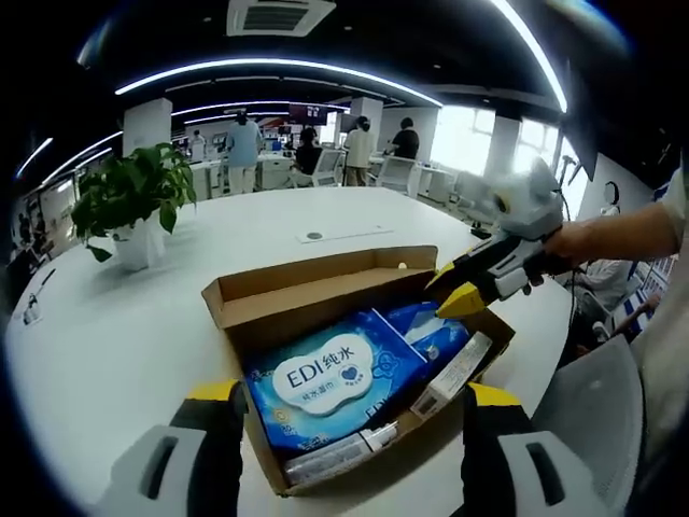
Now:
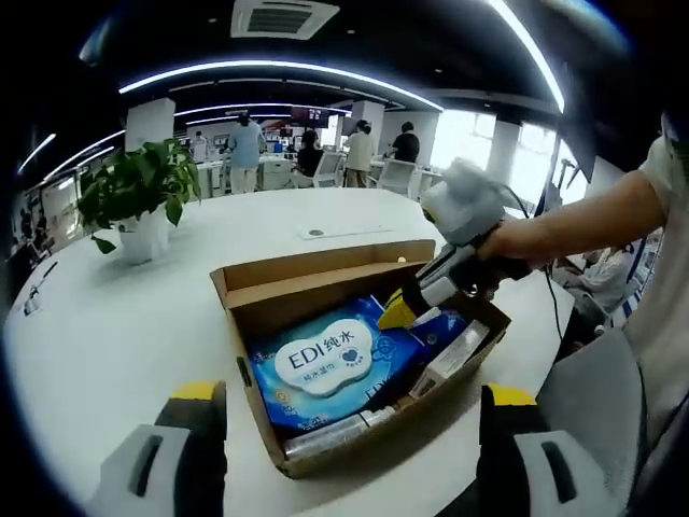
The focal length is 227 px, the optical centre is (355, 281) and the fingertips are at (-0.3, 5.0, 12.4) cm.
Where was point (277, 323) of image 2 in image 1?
[274, 338]
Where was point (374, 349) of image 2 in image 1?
[374, 366]
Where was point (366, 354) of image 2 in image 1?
[366, 371]
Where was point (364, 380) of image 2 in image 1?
[364, 399]
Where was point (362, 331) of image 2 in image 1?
[362, 346]
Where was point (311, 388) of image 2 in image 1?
[310, 407]
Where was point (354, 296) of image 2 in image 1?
[355, 309]
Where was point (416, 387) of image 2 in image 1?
[417, 403]
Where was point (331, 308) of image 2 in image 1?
[330, 322]
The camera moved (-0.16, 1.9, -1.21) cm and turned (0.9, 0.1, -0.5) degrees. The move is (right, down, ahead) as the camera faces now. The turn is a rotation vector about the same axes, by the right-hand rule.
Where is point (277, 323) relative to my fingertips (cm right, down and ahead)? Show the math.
In image 1: (274, 338)
Lens distortion: too large to triangulate
Depth: about 23.3 cm
Right of the camera: about -8.5 cm
Down from the camera: about 4.6 cm
Offset = (right, down, depth) - fingertips = (-8.5, 4.6, 23.3) - (-0.3, 5.0, 12.4) = (-8.2, -0.4, 10.9) cm
Would the fingertips close on that exact spot? no
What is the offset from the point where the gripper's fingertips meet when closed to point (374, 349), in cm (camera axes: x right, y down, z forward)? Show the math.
In image 1: (374, 366)
Lens distortion: too large to triangulate
Depth: about 23.4 cm
Right of the camera: about 2.0 cm
Down from the camera: about 7.2 cm
Offset = (right, down, depth) - fingertips = (2.0, 7.2, 23.4) - (-0.3, 5.0, 12.4) = (2.3, 2.2, 11.0) cm
Would the fingertips close on that exact spot? no
